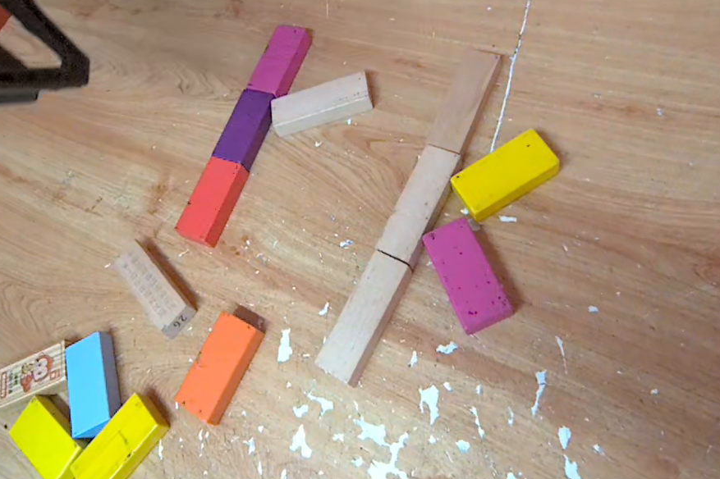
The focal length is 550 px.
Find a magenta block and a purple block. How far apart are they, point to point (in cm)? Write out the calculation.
Magenta block: at (479, 298), depth ≈ 31.4 cm
Purple block: at (243, 134), depth ≈ 42.2 cm
Offset in the image plane ≈ 18.3 cm
Depth offset = 42.2 - 31.4 = 10.8 cm
Distance = sqrt(offset in the image plane^2 + depth offset^2) = sqrt(18.3^2 + 10.8^2) = 21.2 cm
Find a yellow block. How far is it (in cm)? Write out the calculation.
Location: (517, 168)
Opposite edges: (463, 201), (549, 148)
Apparent size = sqrt((549 - 463)^2 + (201 - 148)^2) = 101 px
Physical size ≈ 6.1 cm
Distance = focal length * physical size / apparent size = 550 * 6.1 / 101 = 33.2 cm
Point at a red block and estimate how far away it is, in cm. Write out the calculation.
Location: (222, 182)
Opposite edges: (193, 240), (231, 162)
Apparent size = sqrt((231 - 193)^2 + (240 - 162)^2) = 87 px
Physical size ≈ 6.1 cm
Distance = focal length * physical size / apparent size = 550 * 6.1 / 87 = 38.6 cm
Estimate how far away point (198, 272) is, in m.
0.400
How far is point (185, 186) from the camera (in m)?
0.436
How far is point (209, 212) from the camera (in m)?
0.403
